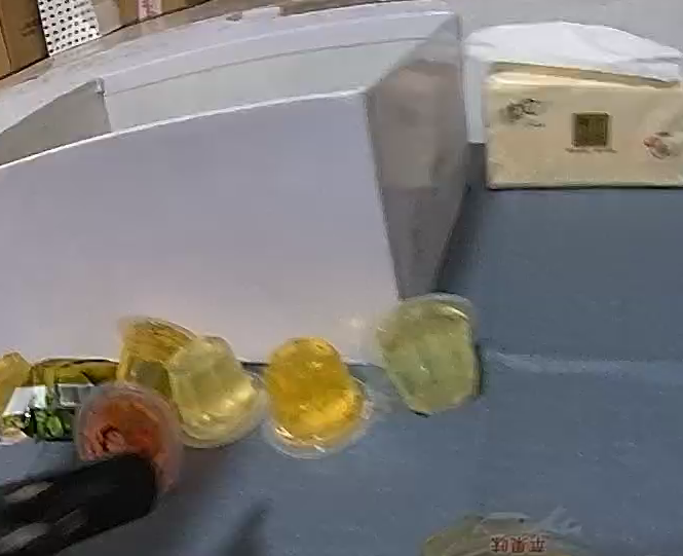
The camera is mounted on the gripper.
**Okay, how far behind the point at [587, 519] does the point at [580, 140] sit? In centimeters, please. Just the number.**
19.1

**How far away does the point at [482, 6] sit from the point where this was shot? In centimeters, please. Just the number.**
50.2

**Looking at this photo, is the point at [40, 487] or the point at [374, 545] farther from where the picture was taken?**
point at [374, 545]

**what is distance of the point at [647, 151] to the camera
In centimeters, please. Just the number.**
36.6

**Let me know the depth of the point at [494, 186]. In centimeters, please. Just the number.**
40.7

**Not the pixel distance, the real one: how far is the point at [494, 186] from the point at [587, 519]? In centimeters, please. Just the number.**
26.5

